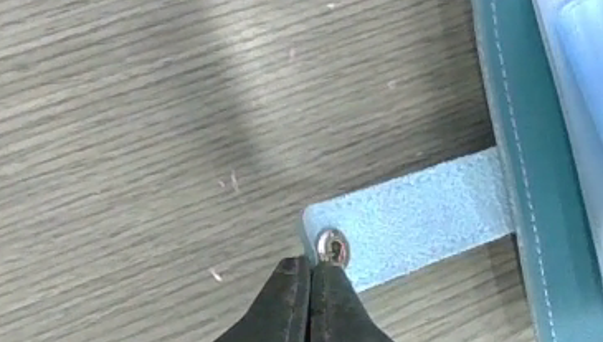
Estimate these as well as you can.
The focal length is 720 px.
Prompt: Checking: how far is the spot at pixel (542, 171) from my camera right now in inches?
Response: 6.4

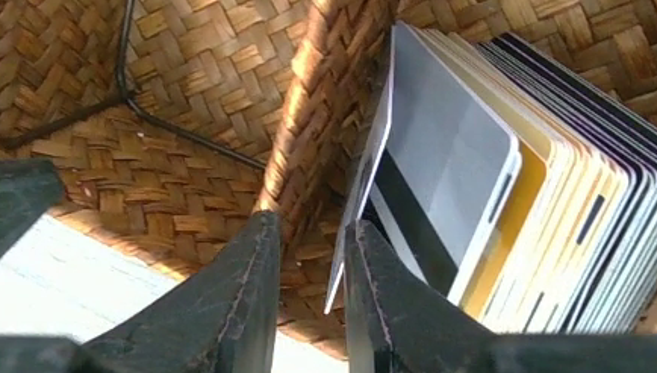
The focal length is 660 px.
Prompt: Checking: how far is the wicker basket at (132, 167) from my camera right now in inches?
Response: 8.7

